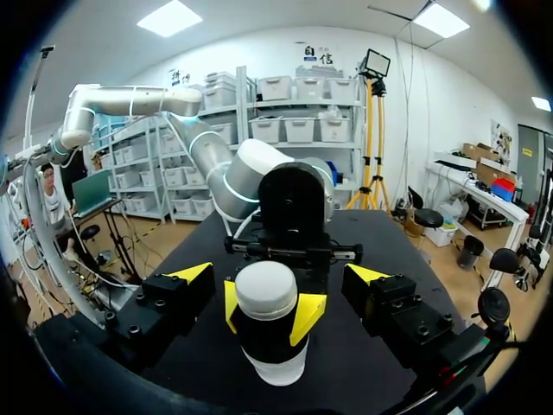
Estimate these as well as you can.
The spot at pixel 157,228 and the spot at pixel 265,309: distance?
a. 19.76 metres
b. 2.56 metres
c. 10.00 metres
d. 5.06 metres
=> b
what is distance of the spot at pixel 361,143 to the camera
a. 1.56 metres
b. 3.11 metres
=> a
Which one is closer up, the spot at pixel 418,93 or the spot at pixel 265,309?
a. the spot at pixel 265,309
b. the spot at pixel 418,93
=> a
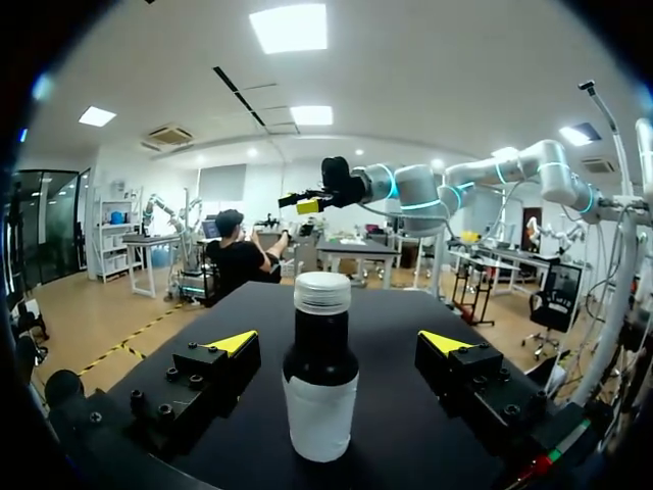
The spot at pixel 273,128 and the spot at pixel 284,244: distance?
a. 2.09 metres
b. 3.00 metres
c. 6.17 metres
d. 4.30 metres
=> a
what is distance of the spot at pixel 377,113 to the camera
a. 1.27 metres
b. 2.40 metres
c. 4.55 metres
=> b
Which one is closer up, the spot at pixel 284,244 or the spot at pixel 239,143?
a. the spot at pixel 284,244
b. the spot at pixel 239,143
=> a
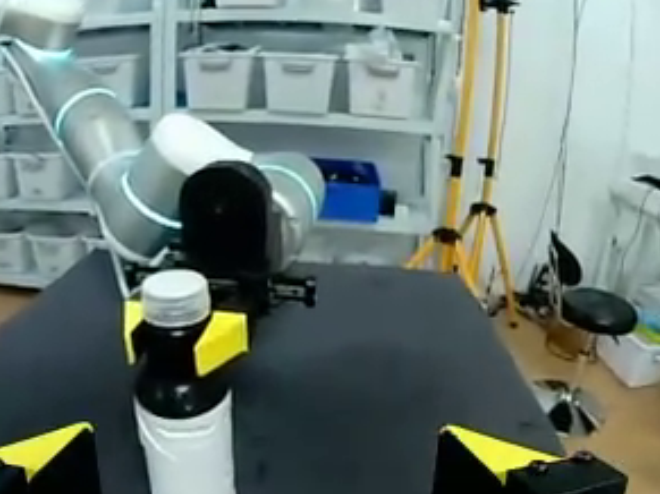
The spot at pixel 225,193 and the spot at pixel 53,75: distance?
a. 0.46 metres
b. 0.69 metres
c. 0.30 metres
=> a
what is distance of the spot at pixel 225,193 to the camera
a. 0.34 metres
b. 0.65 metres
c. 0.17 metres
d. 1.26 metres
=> a
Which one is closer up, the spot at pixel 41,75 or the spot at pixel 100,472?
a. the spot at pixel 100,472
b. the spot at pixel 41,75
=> a
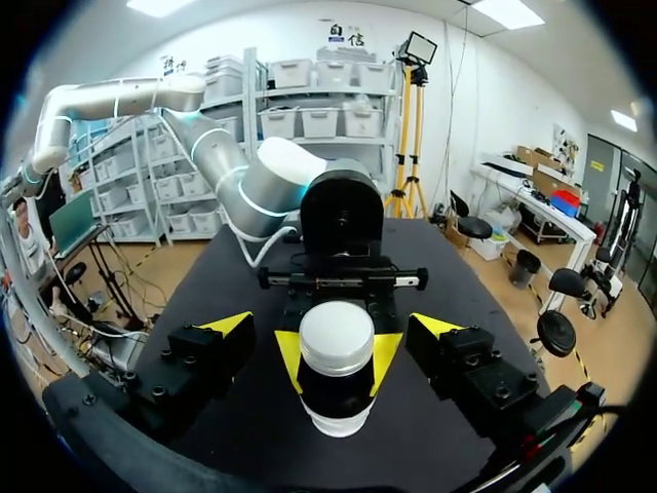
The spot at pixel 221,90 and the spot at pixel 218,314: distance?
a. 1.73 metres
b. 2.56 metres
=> a
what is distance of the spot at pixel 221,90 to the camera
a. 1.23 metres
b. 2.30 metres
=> a
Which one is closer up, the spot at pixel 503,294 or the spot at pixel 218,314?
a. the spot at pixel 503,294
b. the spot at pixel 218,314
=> b
